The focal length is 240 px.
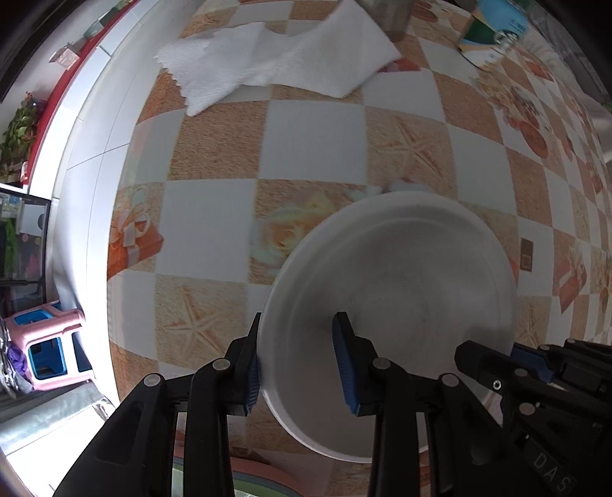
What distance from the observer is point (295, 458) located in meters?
0.119

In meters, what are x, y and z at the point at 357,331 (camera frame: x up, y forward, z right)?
(-0.038, 0.119, 0.031)

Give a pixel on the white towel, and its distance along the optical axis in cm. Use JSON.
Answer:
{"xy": [275, 73], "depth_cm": 11.5}

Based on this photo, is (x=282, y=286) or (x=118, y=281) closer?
(x=282, y=286)

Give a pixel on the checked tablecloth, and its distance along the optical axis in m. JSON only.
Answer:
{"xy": [214, 237], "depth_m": 0.124}

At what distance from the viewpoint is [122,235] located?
12.8 centimetres

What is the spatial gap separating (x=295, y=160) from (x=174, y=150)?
0.081m

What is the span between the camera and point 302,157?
12.3 centimetres

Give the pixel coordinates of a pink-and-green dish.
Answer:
[268, 474]

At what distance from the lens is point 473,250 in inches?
3.78

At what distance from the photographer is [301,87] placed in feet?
0.408

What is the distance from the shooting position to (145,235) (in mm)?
127

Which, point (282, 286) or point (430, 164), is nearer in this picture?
point (282, 286)

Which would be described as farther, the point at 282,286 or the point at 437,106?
the point at 437,106

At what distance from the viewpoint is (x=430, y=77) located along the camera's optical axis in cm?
12.1

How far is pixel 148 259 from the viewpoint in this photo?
0.126m

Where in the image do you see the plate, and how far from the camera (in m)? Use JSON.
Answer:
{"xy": [402, 291], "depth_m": 0.117}

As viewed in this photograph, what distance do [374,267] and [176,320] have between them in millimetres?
116

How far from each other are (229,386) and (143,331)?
9.8 cm

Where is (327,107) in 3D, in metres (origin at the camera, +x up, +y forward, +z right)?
(0.094, 0.124, 0.017)

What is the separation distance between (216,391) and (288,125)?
0.449 feet
